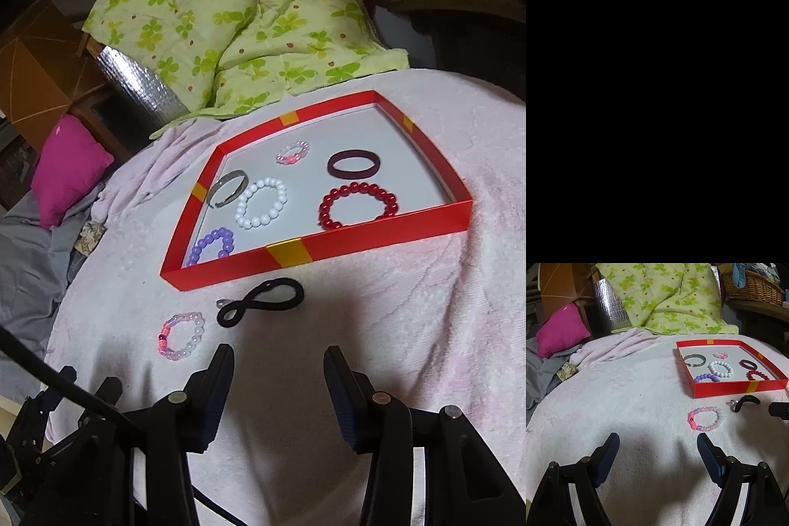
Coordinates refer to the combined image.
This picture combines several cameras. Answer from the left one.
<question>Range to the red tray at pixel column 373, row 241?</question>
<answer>6.3 inches.</answer>
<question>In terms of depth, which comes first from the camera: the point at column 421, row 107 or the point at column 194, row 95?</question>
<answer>The point at column 421, row 107.</answer>
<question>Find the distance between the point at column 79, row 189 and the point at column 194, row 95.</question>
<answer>20.4 inches.</answer>
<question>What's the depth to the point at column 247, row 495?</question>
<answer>4.2 inches.</answer>
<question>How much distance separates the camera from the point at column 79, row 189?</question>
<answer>26.8 inches.</answer>
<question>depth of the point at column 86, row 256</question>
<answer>24.5 inches.</answer>
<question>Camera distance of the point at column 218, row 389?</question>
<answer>3.4 inches.</answer>
